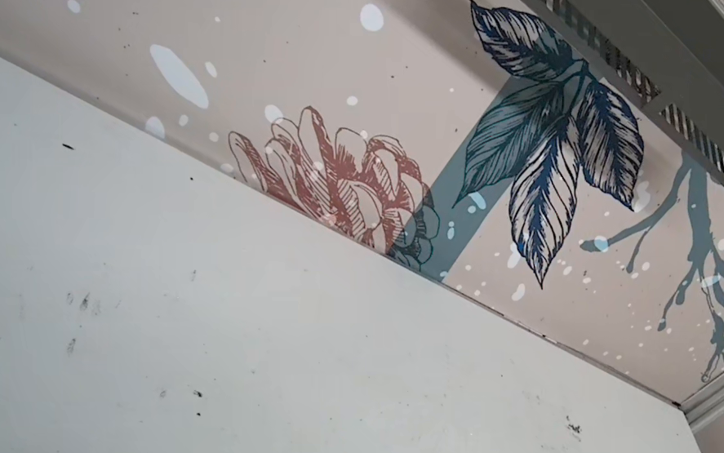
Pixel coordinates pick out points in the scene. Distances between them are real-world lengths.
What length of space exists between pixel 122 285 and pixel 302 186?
0.259m

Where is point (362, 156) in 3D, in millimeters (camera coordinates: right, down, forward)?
(7, -72, 664)

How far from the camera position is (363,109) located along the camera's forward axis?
0.637m

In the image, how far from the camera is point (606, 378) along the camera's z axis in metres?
0.787

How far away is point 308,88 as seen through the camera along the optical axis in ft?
2.052

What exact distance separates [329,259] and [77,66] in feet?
0.943

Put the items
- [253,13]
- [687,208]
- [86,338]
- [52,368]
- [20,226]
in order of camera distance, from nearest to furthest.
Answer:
[52,368]
[86,338]
[20,226]
[253,13]
[687,208]

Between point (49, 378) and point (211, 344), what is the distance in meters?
0.111

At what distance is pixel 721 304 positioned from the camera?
0.777 meters

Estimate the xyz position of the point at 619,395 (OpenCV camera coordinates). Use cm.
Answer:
(39.7, 24.2, 76.9)

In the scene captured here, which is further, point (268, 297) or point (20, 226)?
point (268, 297)

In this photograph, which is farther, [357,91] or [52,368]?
[357,91]

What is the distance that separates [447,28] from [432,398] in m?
0.356

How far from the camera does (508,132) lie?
0.646 metres

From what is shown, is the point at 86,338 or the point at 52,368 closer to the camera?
the point at 52,368

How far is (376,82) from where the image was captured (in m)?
0.621

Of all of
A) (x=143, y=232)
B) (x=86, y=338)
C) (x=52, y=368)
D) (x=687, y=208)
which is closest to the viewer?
(x=52, y=368)

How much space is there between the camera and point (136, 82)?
0.626 m

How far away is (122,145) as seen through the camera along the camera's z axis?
0.580 m

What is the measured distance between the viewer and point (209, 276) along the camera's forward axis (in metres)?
0.520

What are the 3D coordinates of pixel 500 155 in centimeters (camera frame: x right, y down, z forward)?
(17.0, -7.9, 66.1)

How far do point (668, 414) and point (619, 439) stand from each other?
204 millimetres

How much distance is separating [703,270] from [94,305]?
0.760 meters
